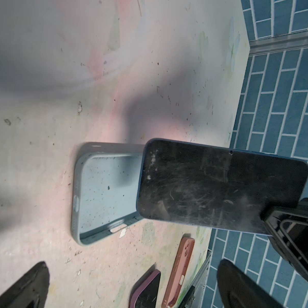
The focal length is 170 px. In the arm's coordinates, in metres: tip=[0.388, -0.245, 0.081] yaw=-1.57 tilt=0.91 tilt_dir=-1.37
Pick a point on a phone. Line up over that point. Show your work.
Phone: at (219, 184)
Spot straight below the gripper: (61, 221)
Error right in the picture ~ 0.085 m
Error up in the picture ~ 0.024 m
Picture right, in the arm's axes = (cos(yaw), sin(yaw)) = (cos(-1.57), sin(-1.57)) = (0.001, -1.000)
Picture up, in the arm's axes = (-sin(yaw), cos(yaw)) = (1.000, 0.001)
Move = error right * picture right + error up * picture up = 0.085 * (0.001, -1.000) + 0.024 * (1.000, 0.001) = (0.024, -0.085) m
Goal = tip + move = (0.388, -0.245) + (0.024, -0.085) = (0.412, -0.330) m
Distance to move = sqrt(0.024**2 + (-0.085)**2) = 0.088 m
Lined up to begin with (within 0.02 m)? 0.088 >= 0.02, so no
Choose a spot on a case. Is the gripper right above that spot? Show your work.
Case: at (102, 191)
Spot straight below the gripper: (61, 221)
Error right in the picture ~ 0.041 m
Error up in the picture ~ 0.009 m
Picture right, in the arm's axes = (cos(yaw), sin(yaw)) = (cos(-1.57), sin(-1.57)) = (0.001, -1.000)
Picture up, in the arm's axes = (-sin(yaw), cos(yaw)) = (1.000, 0.001)
Move = error right * picture right + error up * picture up = 0.041 * (0.001, -1.000) + 0.009 * (1.000, 0.001) = (0.009, -0.041) m
Goal = tip + move = (0.388, -0.245) + (0.009, -0.041) = (0.397, -0.286) m
Distance to move = sqrt(0.009**2 + (-0.041)**2) = 0.042 m
Lined up (within 0.02 m)? 0.042 >= 0.02, so no
